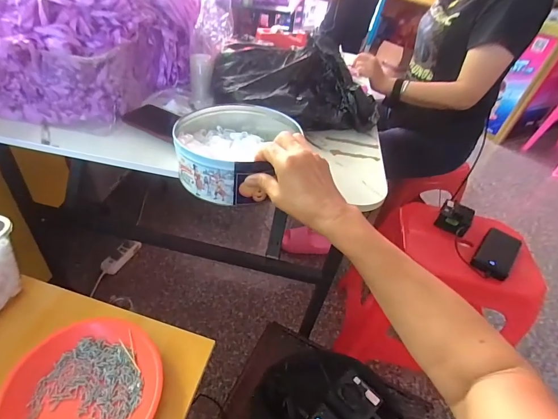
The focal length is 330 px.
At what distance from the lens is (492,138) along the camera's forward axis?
7.551ft

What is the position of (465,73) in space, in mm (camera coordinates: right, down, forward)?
(481, -355, 910)

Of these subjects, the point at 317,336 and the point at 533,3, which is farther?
the point at 317,336

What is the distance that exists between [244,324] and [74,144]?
780mm

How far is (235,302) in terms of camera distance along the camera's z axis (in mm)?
1141

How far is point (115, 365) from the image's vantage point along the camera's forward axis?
435 mm

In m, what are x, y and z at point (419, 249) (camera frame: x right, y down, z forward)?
(0.336, 0.098, 0.834)

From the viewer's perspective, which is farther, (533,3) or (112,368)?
(533,3)

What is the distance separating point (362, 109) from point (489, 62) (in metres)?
0.460

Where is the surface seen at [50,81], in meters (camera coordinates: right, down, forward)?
(-0.373, -0.209, 0.494)

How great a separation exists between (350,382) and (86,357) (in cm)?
46.7

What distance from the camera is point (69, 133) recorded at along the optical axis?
0.552 meters

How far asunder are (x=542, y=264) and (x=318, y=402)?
1413mm

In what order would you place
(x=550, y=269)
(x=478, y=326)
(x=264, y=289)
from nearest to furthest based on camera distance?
(x=478, y=326) → (x=264, y=289) → (x=550, y=269)

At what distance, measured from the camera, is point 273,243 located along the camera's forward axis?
67.6 cm

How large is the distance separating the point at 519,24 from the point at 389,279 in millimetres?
855

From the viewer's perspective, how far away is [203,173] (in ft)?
1.447

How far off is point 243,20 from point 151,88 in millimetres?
1571

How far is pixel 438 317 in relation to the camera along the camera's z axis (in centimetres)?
33.1

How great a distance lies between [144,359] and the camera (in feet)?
1.446

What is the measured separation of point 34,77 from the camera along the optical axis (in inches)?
19.41

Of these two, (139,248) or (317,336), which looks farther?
(139,248)

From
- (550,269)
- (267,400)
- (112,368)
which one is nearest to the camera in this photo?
(112,368)
